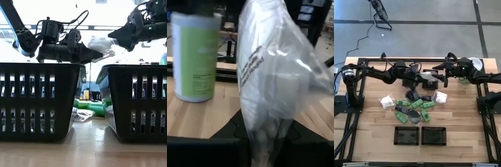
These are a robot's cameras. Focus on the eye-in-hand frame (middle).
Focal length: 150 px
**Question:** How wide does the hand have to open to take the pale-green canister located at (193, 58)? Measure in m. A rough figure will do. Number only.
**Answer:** 0.10

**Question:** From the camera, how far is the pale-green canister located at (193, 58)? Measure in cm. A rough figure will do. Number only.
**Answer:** 34

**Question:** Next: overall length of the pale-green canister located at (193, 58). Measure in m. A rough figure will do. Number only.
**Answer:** 0.21

